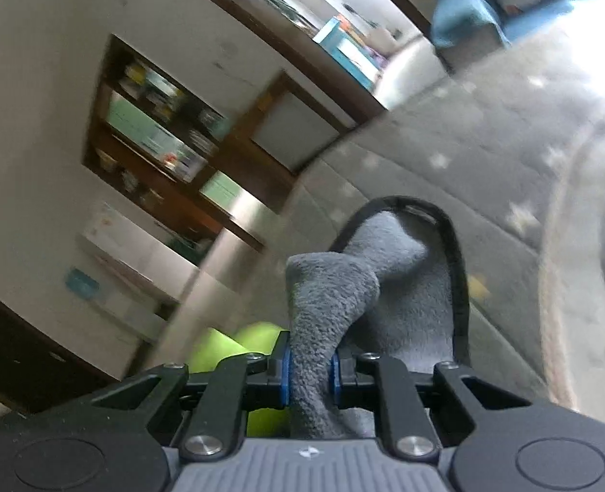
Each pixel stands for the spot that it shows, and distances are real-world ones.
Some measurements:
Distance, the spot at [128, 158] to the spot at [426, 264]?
216 cm.

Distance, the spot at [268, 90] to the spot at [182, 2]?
65 cm.

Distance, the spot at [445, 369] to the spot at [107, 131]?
228 cm.

